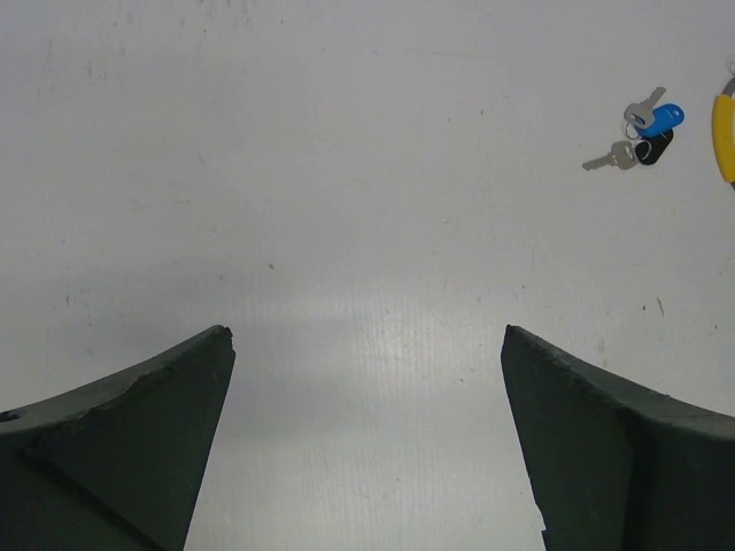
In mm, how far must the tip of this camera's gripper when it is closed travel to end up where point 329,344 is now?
174

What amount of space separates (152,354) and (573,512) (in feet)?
0.899

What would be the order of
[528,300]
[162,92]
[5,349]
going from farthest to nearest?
[528,300] → [162,92] → [5,349]

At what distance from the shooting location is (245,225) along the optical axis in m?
0.317

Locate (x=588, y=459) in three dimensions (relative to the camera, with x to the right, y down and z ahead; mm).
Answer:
(44, 36, 90)

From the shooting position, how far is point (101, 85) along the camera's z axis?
1.014 feet

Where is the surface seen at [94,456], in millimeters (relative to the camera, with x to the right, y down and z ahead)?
(-46, 30, 75)

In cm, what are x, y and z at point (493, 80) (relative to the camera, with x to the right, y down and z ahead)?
(10.3, -16.4, 36.8)

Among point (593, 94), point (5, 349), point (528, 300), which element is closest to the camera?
point (5, 349)

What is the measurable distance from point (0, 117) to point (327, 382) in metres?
0.281

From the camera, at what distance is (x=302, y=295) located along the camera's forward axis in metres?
0.319

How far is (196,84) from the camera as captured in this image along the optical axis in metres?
0.322

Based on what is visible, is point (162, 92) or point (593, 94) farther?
point (593, 94)

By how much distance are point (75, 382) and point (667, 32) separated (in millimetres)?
561

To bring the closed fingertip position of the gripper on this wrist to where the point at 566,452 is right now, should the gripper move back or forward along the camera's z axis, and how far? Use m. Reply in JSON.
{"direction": "back", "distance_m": 0.049}

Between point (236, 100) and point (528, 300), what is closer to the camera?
point (236, 100)

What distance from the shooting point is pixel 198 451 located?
120 millimetres

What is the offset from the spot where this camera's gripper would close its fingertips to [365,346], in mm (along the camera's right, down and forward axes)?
(-2, 29, 175)

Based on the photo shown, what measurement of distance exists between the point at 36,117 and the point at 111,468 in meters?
0.316

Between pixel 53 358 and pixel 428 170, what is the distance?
0.290 m

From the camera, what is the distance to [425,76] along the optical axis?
35.7 centimetres

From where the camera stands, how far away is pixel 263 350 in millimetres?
310

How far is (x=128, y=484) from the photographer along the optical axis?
0.086 meters

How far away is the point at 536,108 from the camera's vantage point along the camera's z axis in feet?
1.224

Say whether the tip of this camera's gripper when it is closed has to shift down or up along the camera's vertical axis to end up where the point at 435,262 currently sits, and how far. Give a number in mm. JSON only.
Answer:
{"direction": "up", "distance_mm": 31}

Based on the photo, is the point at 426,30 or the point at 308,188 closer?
the point at 308,188

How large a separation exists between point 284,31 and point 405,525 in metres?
0.373
